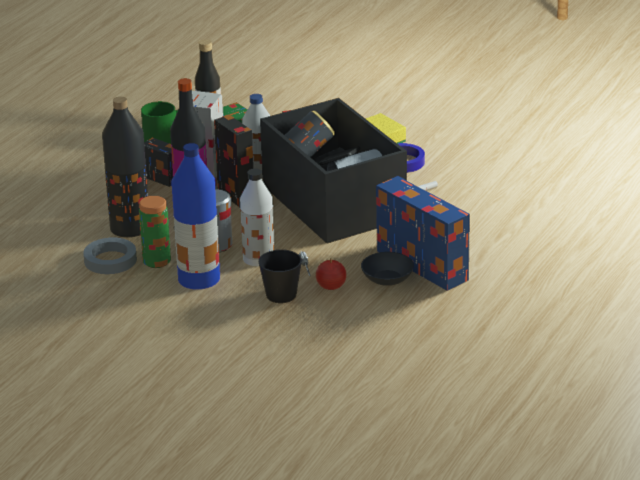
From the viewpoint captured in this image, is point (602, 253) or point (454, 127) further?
point (454, 127)

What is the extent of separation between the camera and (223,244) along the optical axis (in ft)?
14.337

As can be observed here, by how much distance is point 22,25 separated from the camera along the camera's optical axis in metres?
5.409

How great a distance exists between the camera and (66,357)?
404.7 centimetres

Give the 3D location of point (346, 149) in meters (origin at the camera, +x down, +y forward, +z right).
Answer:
(-0.205, 4.641, 0.060)

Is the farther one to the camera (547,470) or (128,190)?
(128,190)

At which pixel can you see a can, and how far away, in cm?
(310, 133), 450.9 cm

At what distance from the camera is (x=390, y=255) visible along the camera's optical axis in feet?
14.113

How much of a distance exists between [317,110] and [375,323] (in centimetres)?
66.9

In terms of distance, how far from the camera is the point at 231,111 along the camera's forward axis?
4693 millimetres

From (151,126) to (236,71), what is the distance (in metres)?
0.459

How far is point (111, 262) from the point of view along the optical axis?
4.309m

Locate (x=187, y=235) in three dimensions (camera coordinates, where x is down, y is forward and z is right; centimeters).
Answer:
(-0.9, 419.1, -27.0)

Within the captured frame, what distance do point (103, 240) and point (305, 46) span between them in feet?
3.570

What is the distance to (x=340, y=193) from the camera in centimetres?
435.9

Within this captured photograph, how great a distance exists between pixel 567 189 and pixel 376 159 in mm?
487

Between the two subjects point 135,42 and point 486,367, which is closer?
point 486,367

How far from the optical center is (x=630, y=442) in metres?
3.763
